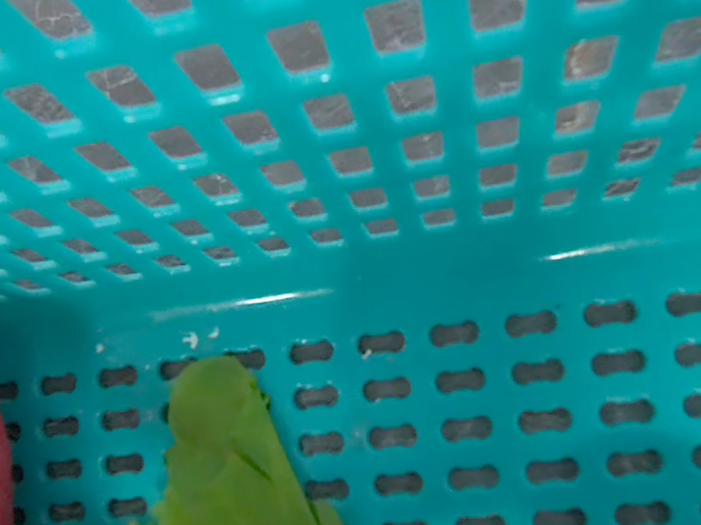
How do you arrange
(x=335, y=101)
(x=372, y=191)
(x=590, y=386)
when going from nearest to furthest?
1. (x=335, y=101)
2. (x=372, y=191)
3. (x=590, y=386)

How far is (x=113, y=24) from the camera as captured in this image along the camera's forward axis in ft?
0.21

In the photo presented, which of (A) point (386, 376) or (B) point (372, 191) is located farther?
(A) point (386, 376)

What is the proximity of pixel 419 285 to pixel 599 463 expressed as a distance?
0.05 meters

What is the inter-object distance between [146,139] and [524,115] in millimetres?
50

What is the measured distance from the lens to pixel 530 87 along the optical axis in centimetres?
8.3

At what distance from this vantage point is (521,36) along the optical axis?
0.239ft

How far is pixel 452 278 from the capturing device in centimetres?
13.6

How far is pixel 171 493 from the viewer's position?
13.9 cm

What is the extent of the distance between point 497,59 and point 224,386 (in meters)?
0.09

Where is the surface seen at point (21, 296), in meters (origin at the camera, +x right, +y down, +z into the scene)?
(-0.070, 0.007, 0.140)

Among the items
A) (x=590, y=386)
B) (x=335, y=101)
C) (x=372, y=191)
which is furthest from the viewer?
(x=590, y=386)

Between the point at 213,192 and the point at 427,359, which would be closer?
the point at 213,192

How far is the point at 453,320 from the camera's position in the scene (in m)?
0.14

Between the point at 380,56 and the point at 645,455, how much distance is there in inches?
3.75

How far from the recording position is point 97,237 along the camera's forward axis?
11.6cm

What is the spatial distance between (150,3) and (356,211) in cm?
5.5

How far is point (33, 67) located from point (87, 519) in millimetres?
110

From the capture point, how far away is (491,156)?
100 mm

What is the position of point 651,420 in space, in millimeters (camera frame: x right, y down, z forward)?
(57, 28, 128)

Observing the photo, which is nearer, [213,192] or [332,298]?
[213,192]

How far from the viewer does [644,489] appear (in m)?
0.13

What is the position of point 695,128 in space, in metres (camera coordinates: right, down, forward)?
(0.050, -0.018, 0.098)
